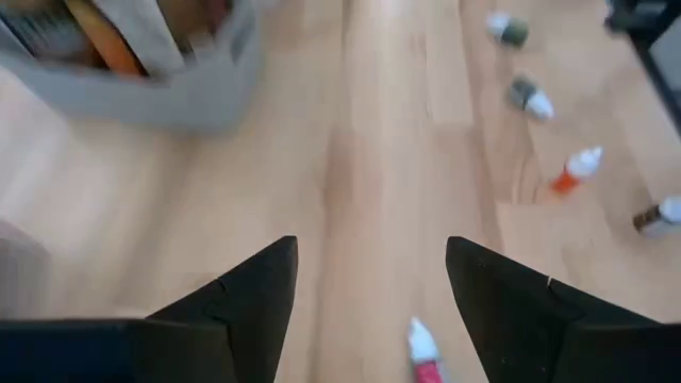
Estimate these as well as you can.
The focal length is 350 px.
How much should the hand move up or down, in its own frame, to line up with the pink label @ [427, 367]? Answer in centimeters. It's 11.5cm down.
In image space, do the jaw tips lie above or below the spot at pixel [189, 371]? In the frame, the jaw tips are above the spot at pixel [189, 371].
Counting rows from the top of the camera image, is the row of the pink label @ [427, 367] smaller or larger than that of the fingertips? The row number is larger for the pink label @ [427, 367].
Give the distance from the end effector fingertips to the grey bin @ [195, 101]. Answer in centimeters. Around 21.6cm, I'd say.
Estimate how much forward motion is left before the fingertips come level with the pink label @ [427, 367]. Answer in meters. 0.064m along the approach axis.
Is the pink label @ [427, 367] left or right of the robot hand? Right!
